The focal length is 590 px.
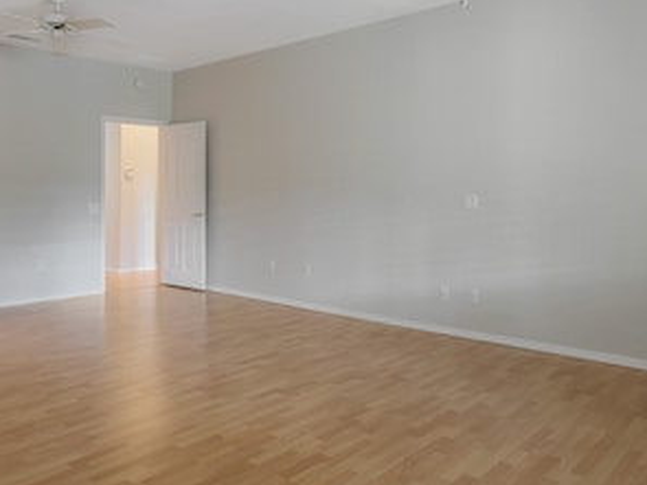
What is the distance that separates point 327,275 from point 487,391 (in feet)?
8.65

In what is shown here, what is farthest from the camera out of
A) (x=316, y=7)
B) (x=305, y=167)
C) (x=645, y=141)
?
(x=305, y=167)

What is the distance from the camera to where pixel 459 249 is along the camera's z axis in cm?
537

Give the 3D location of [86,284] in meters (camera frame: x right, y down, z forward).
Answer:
(-2.85, 0.47, 7.00)

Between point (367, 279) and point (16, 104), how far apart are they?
4227 millimetres

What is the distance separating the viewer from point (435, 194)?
18.0ft

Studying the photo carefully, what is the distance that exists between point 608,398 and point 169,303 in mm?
4342

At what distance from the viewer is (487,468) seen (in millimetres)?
2933

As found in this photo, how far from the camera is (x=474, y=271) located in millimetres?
5278

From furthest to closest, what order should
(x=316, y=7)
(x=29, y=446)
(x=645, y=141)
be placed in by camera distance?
(x=316, y=7) > (x=645, y=141) > (x=29, y=446)

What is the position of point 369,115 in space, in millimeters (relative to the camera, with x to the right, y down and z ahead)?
(444, -1294, 5852)

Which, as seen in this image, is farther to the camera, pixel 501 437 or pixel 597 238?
pixel 597 238

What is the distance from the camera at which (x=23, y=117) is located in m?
6.20

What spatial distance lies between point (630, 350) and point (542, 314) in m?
0.63

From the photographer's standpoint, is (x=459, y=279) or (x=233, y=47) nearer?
(x=459, y=279)

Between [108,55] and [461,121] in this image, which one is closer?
[461,121]

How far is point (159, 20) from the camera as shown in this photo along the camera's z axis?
5250 millimetres

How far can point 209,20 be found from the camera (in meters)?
5.34

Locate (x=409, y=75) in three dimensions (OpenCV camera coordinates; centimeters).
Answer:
(79, -160, 552)

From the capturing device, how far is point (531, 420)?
3534 mm

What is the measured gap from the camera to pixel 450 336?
5401 mm

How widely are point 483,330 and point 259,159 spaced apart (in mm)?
3134

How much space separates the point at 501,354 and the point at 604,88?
7.07 feet
